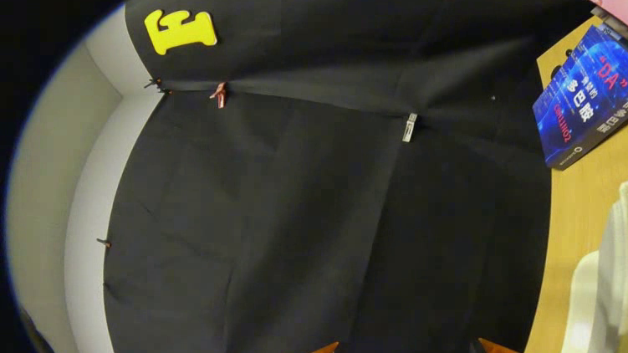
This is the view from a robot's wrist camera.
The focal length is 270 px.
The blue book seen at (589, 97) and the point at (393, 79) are 0.64 m apart.
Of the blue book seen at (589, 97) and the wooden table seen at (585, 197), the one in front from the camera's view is the blue book.
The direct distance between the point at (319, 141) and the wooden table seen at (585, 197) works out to 0.77 m.
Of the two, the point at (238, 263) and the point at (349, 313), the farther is the point at (238, 263).
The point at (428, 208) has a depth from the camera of 0.75 m.
